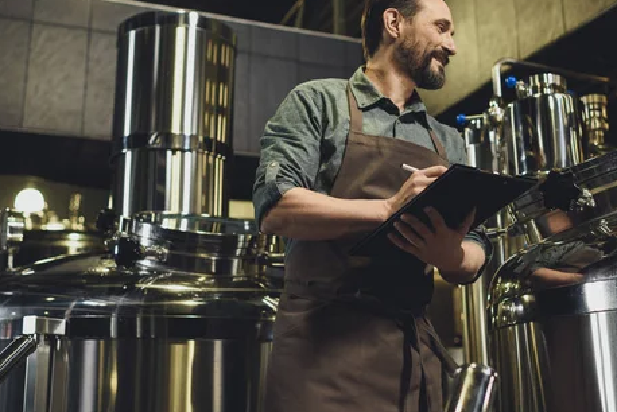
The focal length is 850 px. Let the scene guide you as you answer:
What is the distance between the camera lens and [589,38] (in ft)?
15.2

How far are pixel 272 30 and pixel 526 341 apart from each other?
4.79 meters

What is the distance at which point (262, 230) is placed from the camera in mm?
1730

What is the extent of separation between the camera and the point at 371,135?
5.92 feet

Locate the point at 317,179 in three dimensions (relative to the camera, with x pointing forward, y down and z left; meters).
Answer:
(1.80, -0.06, -0.02)

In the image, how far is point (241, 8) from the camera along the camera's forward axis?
25.7 feet

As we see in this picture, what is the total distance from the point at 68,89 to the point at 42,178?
1.91m

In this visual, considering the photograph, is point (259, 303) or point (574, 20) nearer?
point (259, 303)

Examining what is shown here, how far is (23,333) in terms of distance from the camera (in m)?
2.83

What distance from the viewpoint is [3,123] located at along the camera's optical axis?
5.71 m

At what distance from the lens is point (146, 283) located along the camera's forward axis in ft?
10.3

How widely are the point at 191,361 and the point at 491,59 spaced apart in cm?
320

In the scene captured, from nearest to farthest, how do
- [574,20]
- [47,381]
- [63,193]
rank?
[47,381]
[574,20]
[63,193]

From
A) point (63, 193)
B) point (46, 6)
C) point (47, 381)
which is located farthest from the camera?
point (63, 193)

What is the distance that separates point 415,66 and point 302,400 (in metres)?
0.80

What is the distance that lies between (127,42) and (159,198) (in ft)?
3.00

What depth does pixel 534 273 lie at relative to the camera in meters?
2.20

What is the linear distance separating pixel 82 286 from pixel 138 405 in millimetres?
538

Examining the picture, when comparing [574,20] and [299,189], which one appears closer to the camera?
[299,189]

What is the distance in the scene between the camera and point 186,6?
872 centimetres

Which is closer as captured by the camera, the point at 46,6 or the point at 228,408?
the point at 228,408

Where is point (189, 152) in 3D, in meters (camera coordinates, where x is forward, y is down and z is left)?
(4.22, -0.26, 0.59)

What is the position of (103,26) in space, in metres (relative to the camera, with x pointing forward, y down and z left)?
(6.07, -1.29, 1.47)
